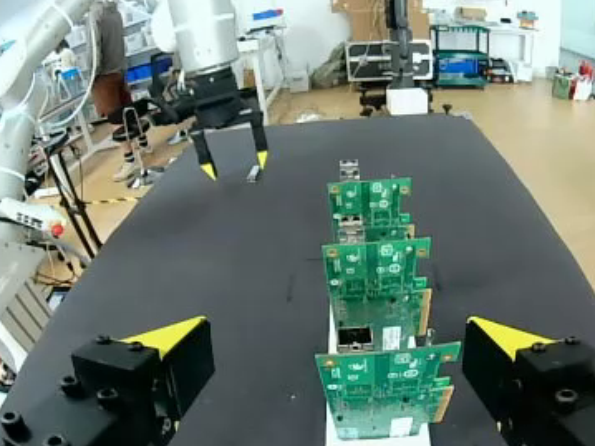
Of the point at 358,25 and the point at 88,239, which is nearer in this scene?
the point at 88,239

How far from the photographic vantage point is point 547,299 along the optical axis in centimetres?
29.4

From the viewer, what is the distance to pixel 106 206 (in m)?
2.421

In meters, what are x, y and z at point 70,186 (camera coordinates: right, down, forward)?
(-1.084, -0.149, 1.397)

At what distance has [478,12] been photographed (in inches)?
121.66

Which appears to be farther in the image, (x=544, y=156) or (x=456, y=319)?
(x=544, y=156)

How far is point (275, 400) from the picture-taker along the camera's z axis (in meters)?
0.278

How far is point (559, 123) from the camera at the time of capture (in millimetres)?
2278

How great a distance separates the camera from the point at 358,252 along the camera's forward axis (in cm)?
20.4

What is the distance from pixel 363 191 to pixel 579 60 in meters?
4.717

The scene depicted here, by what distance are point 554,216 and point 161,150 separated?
3.207m

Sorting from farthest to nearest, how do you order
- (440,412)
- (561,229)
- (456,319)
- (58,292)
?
(561,229), (58,292), (456,319), (440,412)

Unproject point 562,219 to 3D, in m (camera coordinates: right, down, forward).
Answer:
(1.311, 0.003, 1.384)

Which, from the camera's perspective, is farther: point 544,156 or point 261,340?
point 544,156

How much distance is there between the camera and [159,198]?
0.634 meters

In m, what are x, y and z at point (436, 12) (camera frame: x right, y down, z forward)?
(1.518, -2.417, 3.244)

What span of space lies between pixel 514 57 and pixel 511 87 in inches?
22.55

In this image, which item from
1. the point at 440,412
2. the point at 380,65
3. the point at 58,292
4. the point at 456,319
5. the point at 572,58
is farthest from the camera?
the point at 572,58

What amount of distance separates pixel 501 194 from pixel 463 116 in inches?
13.92

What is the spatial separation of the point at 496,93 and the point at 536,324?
3.619 m

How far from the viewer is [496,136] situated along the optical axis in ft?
7.301

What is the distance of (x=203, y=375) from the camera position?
0.100 m

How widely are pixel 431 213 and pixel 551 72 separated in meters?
4.675
